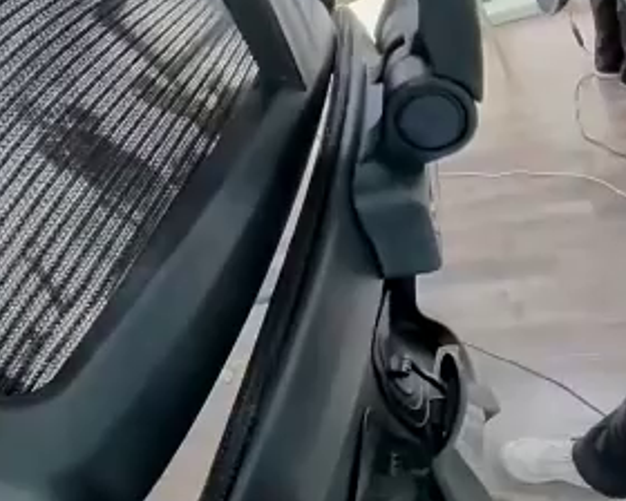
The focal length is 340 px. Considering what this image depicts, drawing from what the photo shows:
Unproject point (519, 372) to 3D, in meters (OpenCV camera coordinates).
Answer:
(0.658, 0.325, 0.975)

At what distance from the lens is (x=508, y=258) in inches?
49.51

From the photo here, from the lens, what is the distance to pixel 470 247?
54.04 inches

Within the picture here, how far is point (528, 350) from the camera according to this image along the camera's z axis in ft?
3.325

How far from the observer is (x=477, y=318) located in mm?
1165

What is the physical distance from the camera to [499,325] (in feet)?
3.649

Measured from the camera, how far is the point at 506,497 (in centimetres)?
74.3

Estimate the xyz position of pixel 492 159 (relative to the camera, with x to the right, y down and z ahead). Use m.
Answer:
(0.816, -0.443, 1.605)

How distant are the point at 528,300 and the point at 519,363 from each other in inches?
9.00

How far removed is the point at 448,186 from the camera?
1644mm

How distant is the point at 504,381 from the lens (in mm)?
978

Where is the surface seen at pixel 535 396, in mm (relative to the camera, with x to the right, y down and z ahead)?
(684, 374, 902)

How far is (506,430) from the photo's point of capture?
2.872 feet
